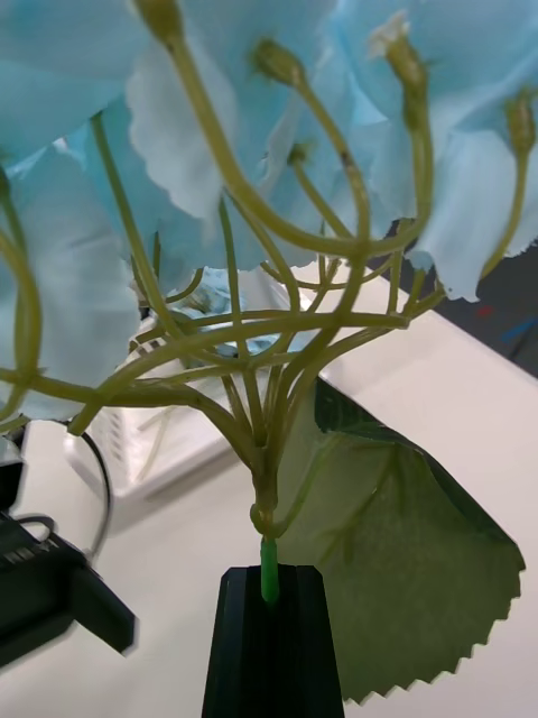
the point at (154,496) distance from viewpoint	0.616 meters
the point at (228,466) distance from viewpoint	0.598 meters
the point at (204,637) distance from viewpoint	0.438 meters
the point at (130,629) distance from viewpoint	0.257 meters
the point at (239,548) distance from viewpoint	0.498 meters
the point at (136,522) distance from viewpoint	0.596 meters
